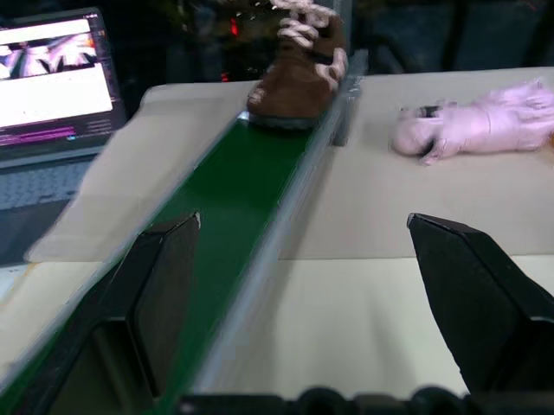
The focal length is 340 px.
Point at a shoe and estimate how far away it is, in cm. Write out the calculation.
Pixel: (297, 90)
Edges: (275, 60), (343, 77)
Size in the image = sqrt((343 - 275)^2 + (77 - 60)^2) = 70 px
Real size ≈ 7.0 cm
Distance from the camera = focal length * real size / size in the image = 340 * 7.0 / 70 = 34.0 cm
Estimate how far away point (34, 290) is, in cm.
27.6
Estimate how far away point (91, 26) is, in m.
0.497
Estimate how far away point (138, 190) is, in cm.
36.4
